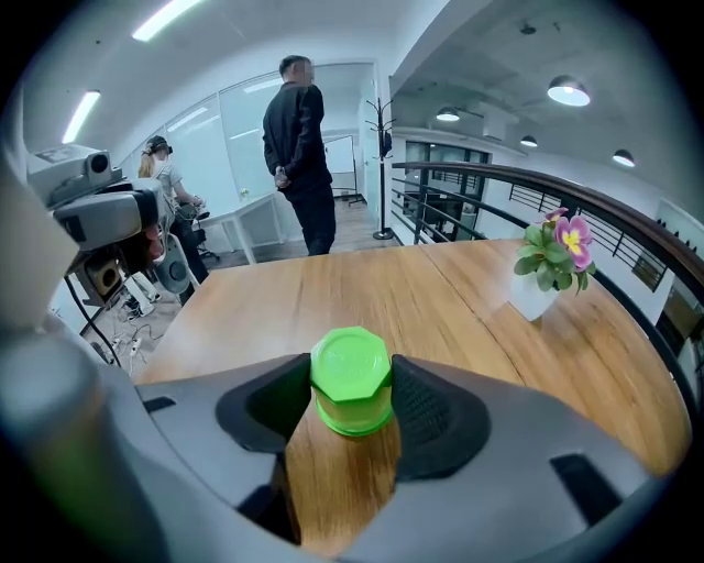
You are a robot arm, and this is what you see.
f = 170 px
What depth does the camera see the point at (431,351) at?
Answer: Around 7 inches.
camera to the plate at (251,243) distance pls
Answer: Not in view.
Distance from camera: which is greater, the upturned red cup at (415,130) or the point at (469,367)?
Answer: Not in frame.
